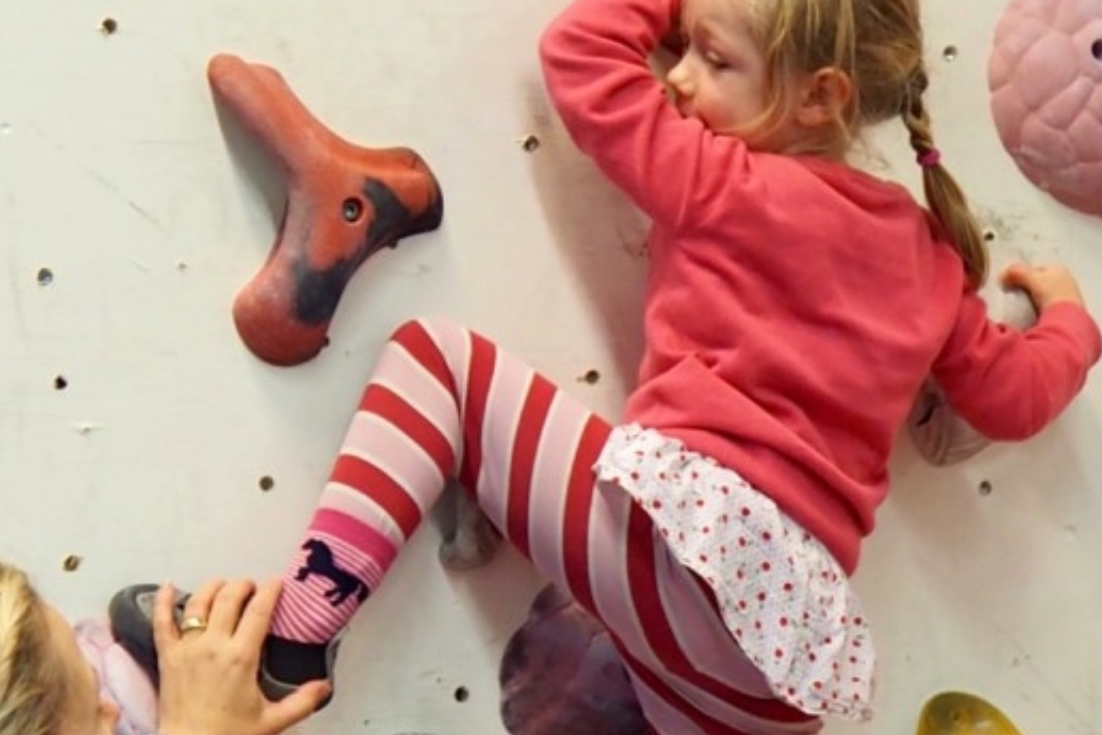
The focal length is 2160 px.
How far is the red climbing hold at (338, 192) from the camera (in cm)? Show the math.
Opposite edges: (268, 66), (268, 366)
Real span ≈ 18.8 cm
Span in the image = 366 - 66 = 300 px
Distance = focal length · real span / span in the image = 2160 · 18.8 / 300 = 135.4 cm
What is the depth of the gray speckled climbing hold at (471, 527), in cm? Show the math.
Opposite edges: (459, 483), (459, 571)
Real span ≈ 5.8 cm
Span in the image = 571 - 483 = 88 px
Distance = focal length · real span / span in the image = 2160 · 5.8 / 88 = 142.4 cm
